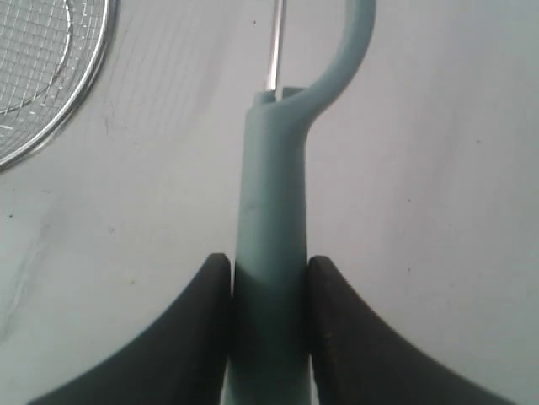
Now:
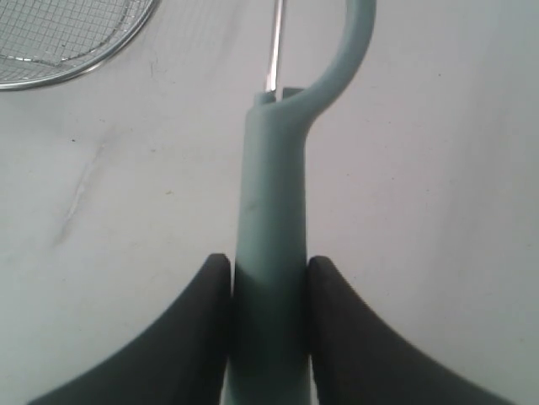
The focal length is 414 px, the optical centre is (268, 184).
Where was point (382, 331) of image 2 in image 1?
on the gripper
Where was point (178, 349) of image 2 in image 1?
on the gripper
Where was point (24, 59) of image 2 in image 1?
out of view
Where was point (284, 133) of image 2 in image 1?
moved
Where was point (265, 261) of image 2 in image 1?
moved
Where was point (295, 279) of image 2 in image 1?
on the gripper
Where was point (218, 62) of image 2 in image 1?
[190, 117]
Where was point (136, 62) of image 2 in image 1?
[85, 115]
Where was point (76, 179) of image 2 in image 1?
[17, 265]
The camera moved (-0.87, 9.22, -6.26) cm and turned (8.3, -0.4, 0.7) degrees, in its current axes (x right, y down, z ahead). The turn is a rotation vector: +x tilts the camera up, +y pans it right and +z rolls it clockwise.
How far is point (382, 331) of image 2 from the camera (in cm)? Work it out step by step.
Match in image 1: it moves with the camera, so can't triangulate
Depth ≈ 7.9 cm
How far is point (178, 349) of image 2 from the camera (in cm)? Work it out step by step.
Match in image 1: it moves with the camera, so can't triangulate
Depth ≈ 7.3 cm
